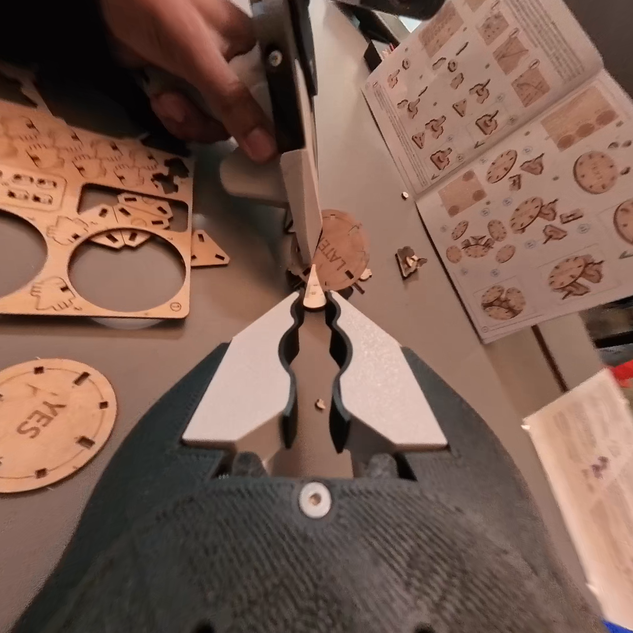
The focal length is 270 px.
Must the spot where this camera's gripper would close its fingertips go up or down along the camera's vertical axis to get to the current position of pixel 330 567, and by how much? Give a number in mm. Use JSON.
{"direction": "down", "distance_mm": 54}

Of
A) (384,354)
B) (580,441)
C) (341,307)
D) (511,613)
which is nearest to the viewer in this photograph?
(511,613)

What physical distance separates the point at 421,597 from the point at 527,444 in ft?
1.044

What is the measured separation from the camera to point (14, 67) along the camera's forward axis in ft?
0.517

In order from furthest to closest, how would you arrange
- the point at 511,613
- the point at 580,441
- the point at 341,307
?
the point at 580,441, the point at 341,307, the point at 511,613

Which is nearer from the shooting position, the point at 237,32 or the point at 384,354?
the point at 384,354

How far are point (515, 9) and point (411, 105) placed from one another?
10.6cm

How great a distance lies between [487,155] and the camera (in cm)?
27.3

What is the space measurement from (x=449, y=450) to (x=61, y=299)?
17.3cm

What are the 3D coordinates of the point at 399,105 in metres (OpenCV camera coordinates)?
(0.101, -0.256, 0.323)

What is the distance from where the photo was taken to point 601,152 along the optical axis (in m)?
0.222

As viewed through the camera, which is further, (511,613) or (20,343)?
(20,343)

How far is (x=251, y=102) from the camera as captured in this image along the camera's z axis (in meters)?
0.142

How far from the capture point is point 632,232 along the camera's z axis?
214mm

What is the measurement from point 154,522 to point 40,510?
11.2cm

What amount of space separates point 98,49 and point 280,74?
0.116 metres

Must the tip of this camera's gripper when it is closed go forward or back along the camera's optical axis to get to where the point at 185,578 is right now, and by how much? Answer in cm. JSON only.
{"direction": "back", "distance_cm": 11.2}

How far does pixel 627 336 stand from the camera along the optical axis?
1375mm

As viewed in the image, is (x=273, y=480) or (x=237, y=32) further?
(x=237, y=32)

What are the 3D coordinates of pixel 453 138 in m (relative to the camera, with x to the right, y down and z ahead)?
(0.150, -0.193, 0.289)

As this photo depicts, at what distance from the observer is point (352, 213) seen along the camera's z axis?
262mm

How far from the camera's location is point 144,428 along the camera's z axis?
2.61 inches

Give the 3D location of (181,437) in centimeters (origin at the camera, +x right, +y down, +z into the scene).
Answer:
(-3.3, 2.9, 6.4)

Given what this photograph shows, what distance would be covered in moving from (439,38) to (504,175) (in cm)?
17.6

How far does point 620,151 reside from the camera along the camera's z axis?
0.215 metres

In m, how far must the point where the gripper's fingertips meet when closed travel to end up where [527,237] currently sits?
0.235

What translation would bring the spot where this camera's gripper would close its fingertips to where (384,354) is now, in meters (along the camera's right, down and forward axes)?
(0.023, 0.027, -0.062)
